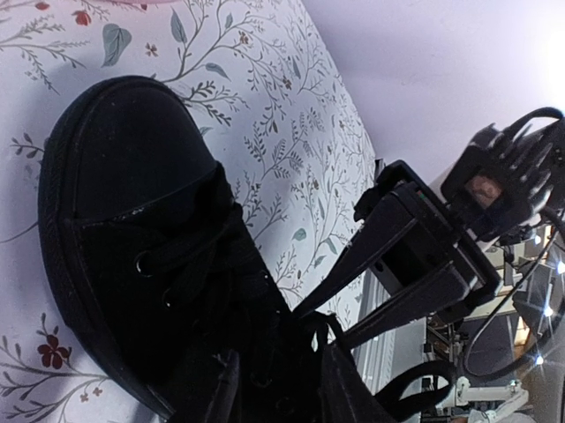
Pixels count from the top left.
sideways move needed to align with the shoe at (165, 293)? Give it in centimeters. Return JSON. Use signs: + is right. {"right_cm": -3.9}
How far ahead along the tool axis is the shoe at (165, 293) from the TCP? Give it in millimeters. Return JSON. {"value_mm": 10}
